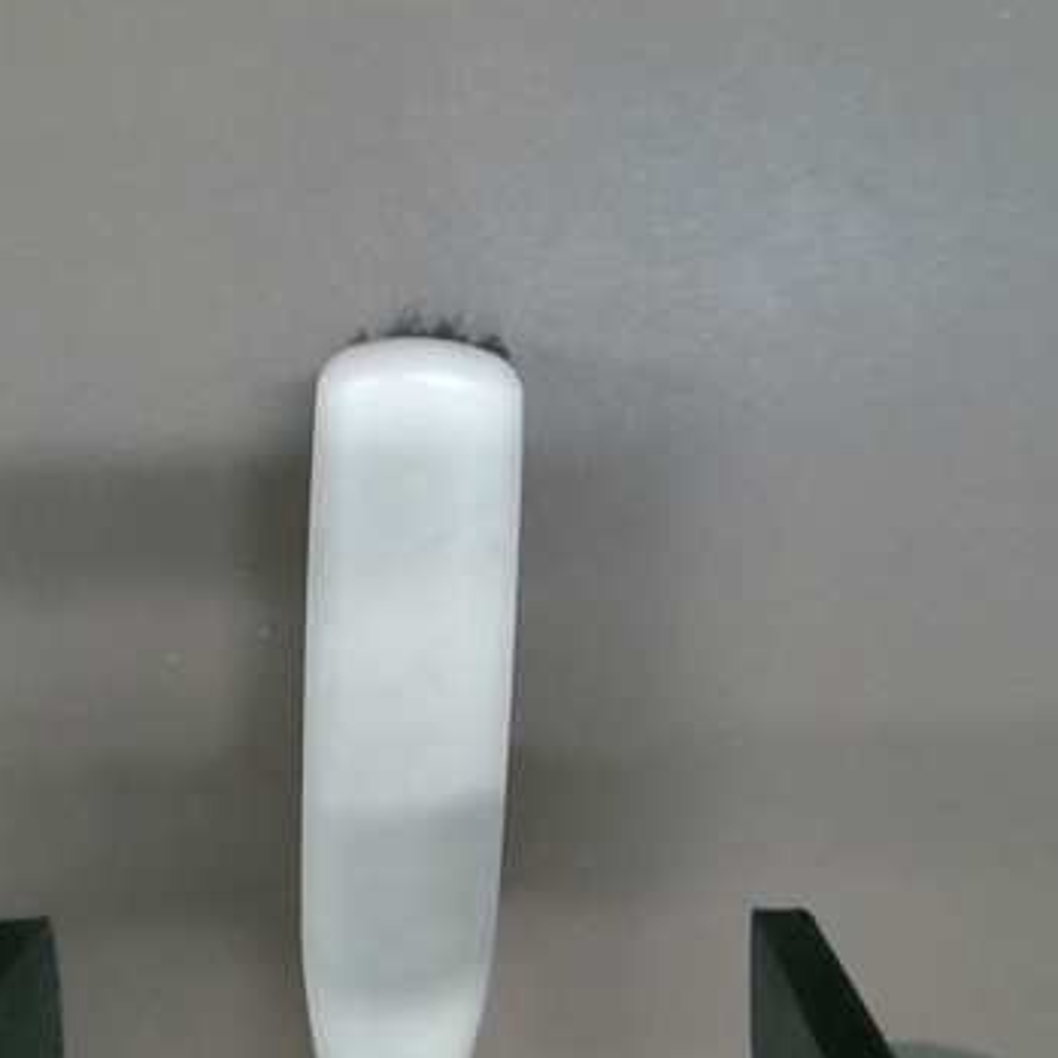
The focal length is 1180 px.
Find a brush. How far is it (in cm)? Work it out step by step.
Position in the image: (419, 413)
Endpoints: (305, 772), (505, 778)
Apparent size = √((505 − 305)² + (778 − 772)²) = 200 px
Real size ≈ 3.6 cm
Distance = focal length × real size / apparent size = 1180 × 3.6 / 200 = 21.2 cm
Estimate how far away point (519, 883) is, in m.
0.27
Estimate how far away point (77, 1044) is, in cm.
26.9
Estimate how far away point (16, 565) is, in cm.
25.8
